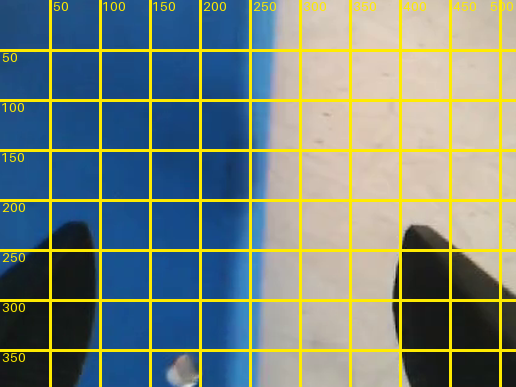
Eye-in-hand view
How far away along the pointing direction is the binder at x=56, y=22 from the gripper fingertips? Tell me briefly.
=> 9 centimetres or so.
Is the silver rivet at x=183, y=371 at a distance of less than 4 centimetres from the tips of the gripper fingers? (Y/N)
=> N
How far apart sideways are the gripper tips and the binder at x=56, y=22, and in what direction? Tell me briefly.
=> Approximately 6 centimetres left.
